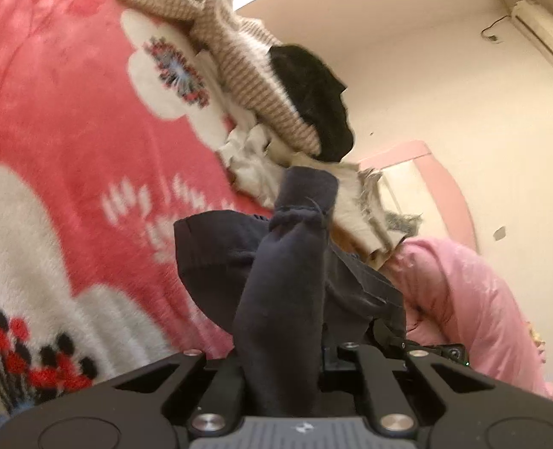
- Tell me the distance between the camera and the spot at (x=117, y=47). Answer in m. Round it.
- Around 0.26 m.
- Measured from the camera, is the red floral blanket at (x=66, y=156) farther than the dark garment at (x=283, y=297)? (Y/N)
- Y.
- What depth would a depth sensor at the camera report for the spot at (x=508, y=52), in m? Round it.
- Estimated at 1.54 m.
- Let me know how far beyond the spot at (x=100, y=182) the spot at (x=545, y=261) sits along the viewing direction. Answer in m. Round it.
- 1.01 m.
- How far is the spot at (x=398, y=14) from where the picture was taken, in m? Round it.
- Estimated at 1.77 m.
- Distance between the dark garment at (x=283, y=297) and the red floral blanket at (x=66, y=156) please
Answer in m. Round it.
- Approximately 0.17 m.
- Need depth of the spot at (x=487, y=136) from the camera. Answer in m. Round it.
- Roughly 1.52 m.
